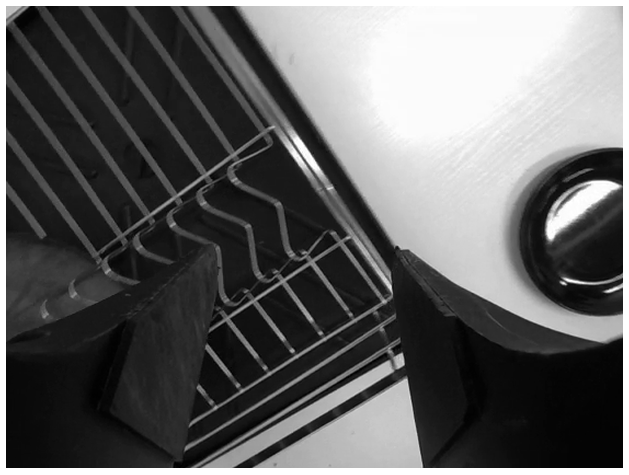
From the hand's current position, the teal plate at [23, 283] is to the left.
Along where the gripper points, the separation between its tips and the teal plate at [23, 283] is 7.4 centimetres.
